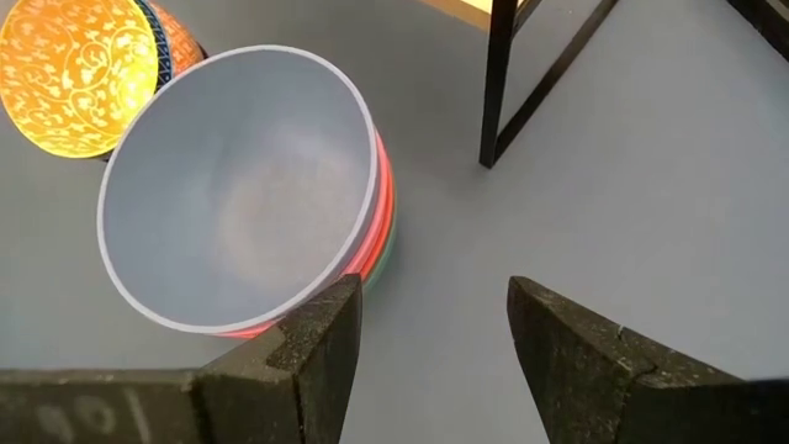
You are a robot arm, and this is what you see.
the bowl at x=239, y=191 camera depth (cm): 26.0
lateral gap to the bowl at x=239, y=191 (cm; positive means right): -11.5
